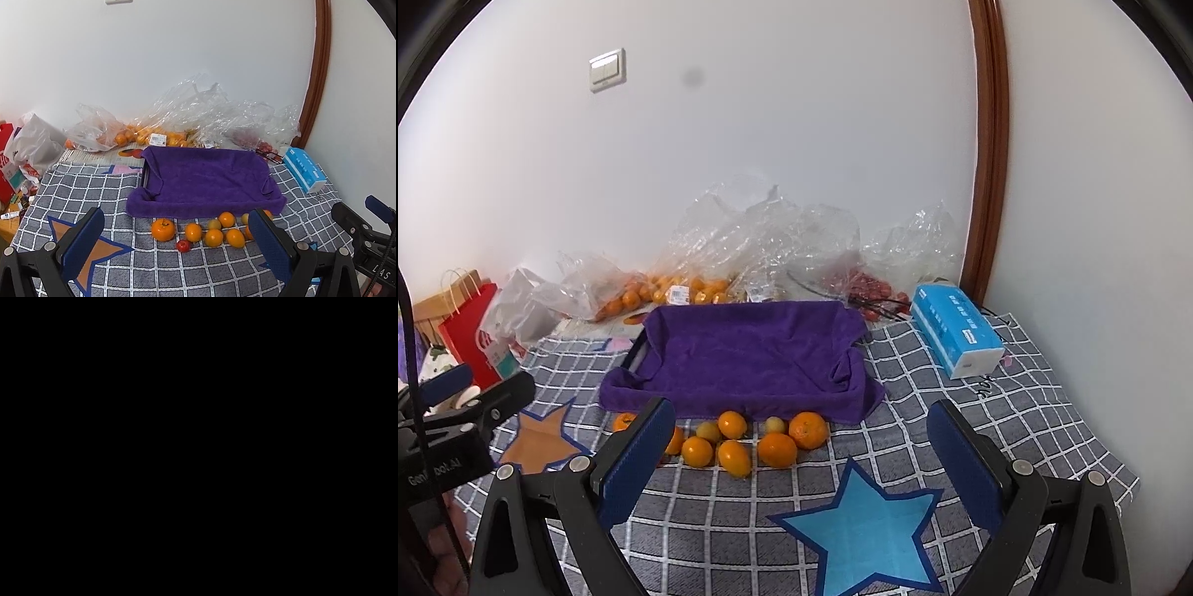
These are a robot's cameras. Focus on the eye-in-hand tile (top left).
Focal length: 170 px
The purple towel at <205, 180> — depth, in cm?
The z-distance from the camera to the purple towel at <205, 180> is 42.8 cm.

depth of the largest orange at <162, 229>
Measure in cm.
Along the camera's viewing axis, the largest orange at <162, 229> is 28.0 cm out.

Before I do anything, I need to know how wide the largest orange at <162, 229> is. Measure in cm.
The width across the largest orange at <162, 229> works out to 4.3 cm.

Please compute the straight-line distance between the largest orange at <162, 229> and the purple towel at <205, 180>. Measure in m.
In the real scene, the largest orange at <162, 229> and the purple towel at <205, 180> are separated by 0.187 m, point to point.

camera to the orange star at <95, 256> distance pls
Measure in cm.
Seen from the camera, the orange star at <95, 256> lies at a depth of 24.2 cm.

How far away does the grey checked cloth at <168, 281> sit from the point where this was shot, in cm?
The range from the camera to the grey checked cloth at <168, 281> is 22.2 cm.

